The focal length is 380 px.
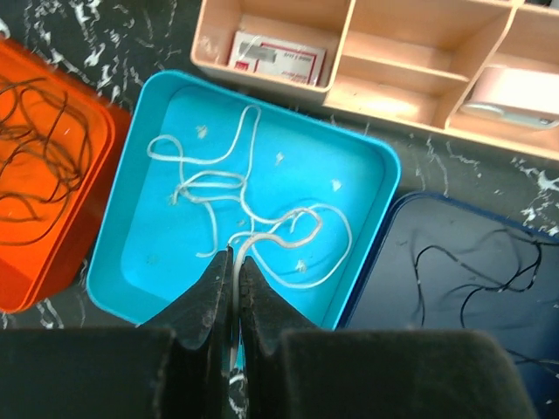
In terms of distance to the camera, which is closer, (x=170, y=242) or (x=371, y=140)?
(x=371, y=140)

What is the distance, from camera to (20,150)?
311mm

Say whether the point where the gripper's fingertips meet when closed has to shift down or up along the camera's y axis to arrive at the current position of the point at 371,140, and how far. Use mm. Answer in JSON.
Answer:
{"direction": "up", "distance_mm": 63}

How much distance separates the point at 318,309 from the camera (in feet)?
1.042

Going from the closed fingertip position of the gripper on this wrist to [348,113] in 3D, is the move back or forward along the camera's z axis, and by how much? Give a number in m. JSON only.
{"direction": "forward", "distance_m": 0.123}

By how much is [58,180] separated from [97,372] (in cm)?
34.0

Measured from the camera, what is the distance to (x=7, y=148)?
31.8 centimetres

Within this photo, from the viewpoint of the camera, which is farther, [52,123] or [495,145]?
[52,123]

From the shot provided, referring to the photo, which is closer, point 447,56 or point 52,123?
point 447,56

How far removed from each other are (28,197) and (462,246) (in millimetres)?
372

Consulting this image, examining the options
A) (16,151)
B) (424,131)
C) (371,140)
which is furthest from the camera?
(16,151)

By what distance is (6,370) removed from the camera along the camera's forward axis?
1.15 inches

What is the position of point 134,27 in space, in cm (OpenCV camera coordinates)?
(-12.0, -15.2, 30.3)

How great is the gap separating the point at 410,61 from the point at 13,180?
35.0cm

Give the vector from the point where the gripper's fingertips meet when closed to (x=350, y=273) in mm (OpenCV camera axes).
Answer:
(68, 27, 130)

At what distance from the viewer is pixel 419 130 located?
0.275m

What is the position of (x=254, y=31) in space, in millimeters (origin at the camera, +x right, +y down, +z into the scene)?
(-20, -138, 293)

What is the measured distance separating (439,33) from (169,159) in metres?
0.214

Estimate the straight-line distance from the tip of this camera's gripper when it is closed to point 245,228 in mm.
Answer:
166

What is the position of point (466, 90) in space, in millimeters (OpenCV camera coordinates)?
(111, -71, 238)

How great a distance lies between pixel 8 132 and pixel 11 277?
0.132m

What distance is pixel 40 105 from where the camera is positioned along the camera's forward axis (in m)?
0.312

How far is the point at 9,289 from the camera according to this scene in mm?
303

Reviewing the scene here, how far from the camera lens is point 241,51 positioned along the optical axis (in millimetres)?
283

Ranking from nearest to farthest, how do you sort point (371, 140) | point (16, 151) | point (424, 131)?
point (371, 140)
point (424, 131)
point (16, 151)

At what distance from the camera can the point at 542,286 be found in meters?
0.304

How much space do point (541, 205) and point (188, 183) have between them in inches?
10.72
